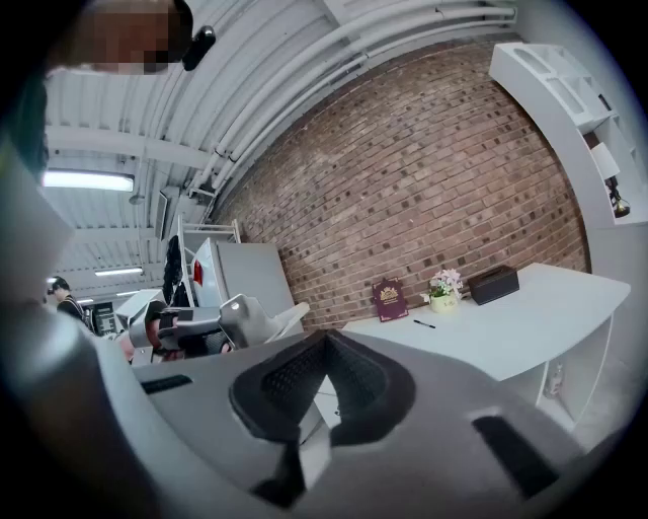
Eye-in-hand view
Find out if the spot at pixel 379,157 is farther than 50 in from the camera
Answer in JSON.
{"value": false}
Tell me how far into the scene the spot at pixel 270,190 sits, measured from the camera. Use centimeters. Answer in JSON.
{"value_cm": 136.1}
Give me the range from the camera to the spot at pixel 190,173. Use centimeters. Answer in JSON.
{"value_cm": 153.6}
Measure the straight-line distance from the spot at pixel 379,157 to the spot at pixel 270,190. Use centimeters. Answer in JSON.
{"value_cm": 100.5}
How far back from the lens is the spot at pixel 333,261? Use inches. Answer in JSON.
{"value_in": 41.9}
